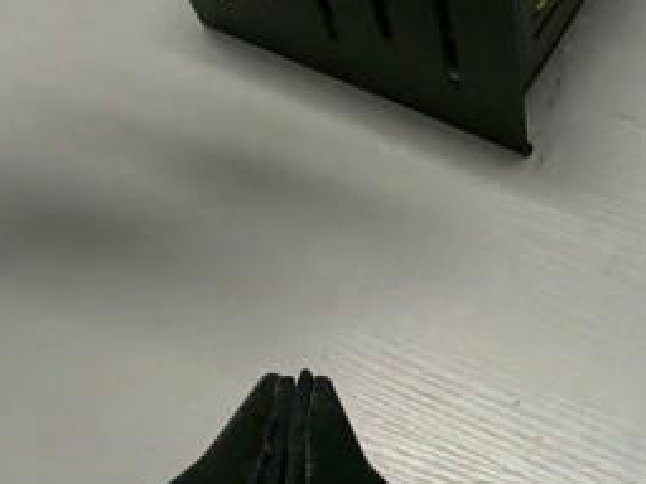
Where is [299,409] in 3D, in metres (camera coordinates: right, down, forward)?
(-0.003, 0.023, 0.132)

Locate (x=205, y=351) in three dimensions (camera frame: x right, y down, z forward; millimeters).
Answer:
(-51, 48, 429)

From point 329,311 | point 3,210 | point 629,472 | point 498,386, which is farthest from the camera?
point 3,210

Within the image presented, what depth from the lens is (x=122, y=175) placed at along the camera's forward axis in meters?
0.48

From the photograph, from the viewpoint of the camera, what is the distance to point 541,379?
389 mm

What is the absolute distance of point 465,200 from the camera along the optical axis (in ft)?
1.43

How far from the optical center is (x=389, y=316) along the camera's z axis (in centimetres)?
41.7

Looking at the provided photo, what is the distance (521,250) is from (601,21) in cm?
12.4

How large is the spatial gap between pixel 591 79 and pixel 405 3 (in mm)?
110

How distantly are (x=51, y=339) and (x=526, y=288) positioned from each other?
0.699 feet

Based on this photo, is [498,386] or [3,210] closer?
[498,386]

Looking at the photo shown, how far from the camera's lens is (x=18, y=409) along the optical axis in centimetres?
43.6

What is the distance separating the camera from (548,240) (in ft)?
1.37

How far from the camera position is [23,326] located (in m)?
0.46

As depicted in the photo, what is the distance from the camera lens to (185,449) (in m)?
0.41

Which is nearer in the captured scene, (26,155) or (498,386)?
(498,386)

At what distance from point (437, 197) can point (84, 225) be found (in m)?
0.17

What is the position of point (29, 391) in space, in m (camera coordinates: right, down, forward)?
(-0.131, 0.067, 0.439)

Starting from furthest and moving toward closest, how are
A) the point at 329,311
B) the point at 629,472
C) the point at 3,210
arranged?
the point at 3,210 → the point at 329,311 → the point at 629,472

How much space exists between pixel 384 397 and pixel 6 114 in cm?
25.8

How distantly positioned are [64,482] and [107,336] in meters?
0.07

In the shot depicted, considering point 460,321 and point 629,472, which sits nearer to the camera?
point 629,472

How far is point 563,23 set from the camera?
0.45 m
